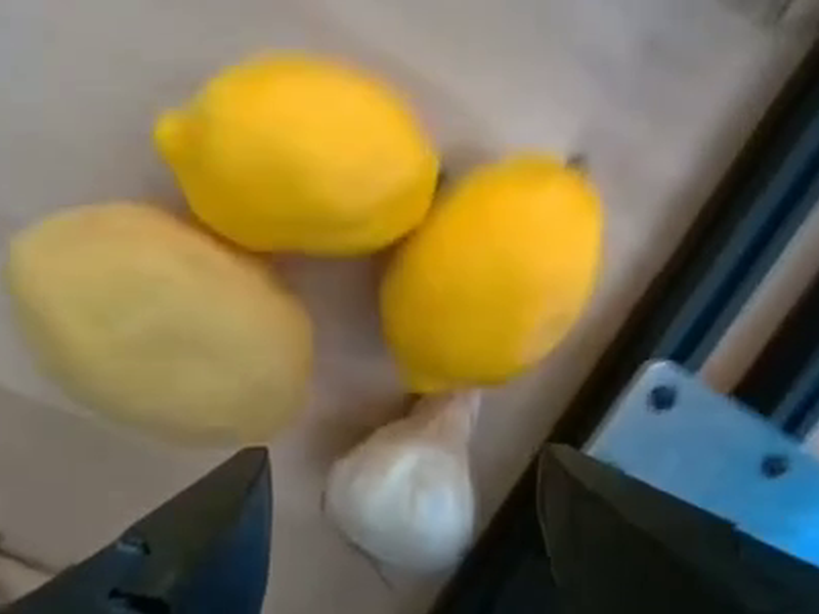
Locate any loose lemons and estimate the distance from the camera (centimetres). x=295, y=152, 14.8 cm
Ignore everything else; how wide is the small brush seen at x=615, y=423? I can't answer that: there isn't a small brush in the photo.
